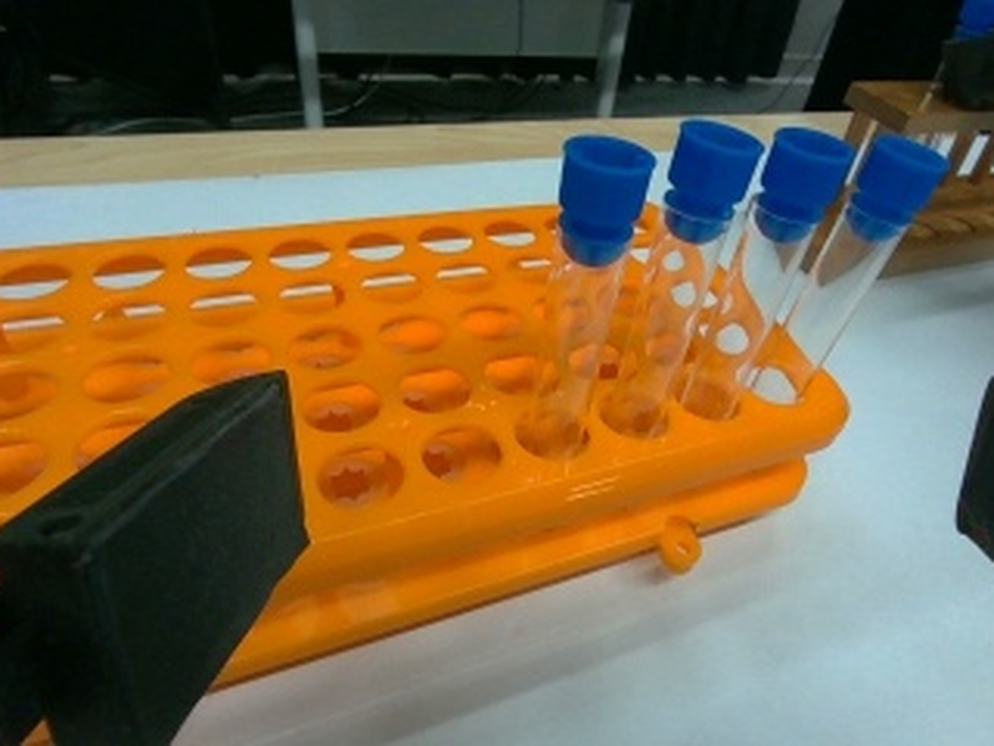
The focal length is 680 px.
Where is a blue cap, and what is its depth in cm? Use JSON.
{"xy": [607, 166], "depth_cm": 12.0}
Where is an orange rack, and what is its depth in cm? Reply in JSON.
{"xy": [69, 334], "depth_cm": 16.5}
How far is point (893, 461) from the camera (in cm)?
24.2
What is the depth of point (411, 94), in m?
1.981
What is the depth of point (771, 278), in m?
0.151
